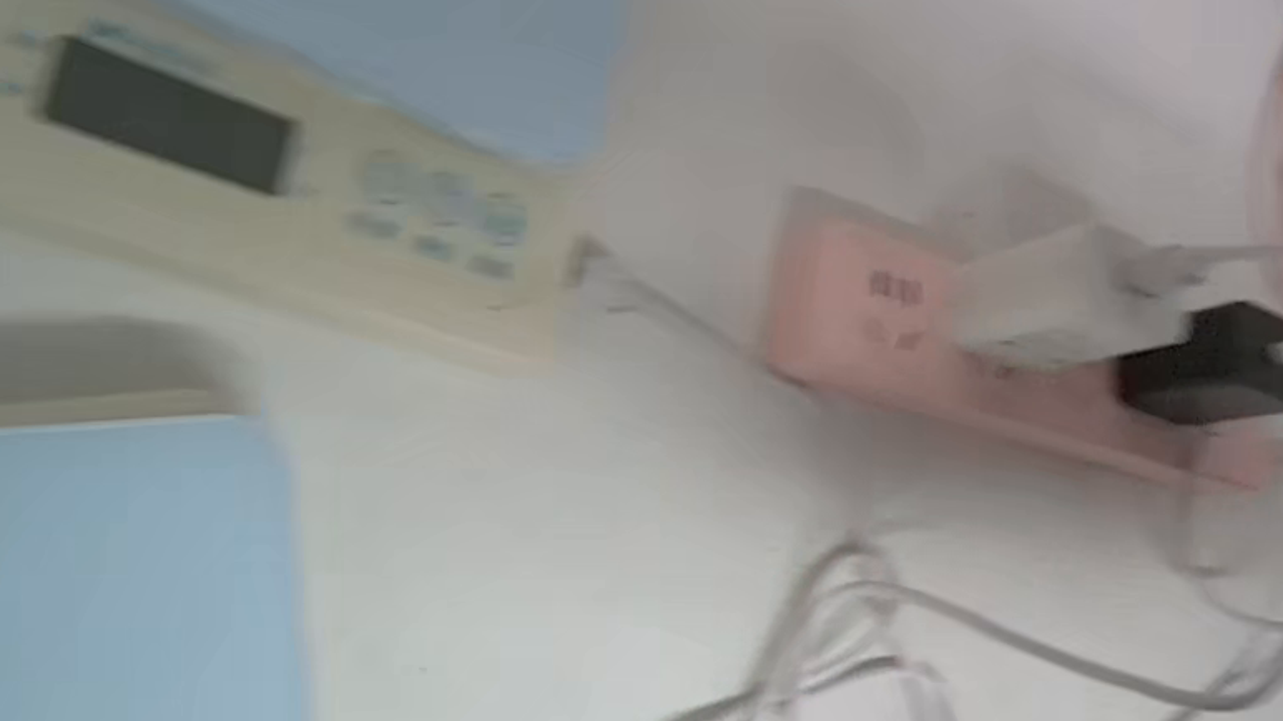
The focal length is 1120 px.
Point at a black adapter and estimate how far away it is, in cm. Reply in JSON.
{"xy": [1212, 377], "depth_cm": 37.0}
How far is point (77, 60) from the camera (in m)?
0.233
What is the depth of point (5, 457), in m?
0.206
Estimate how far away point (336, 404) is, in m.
0.274
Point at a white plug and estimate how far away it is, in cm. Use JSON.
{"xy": [1057, 301], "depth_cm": 31.8}
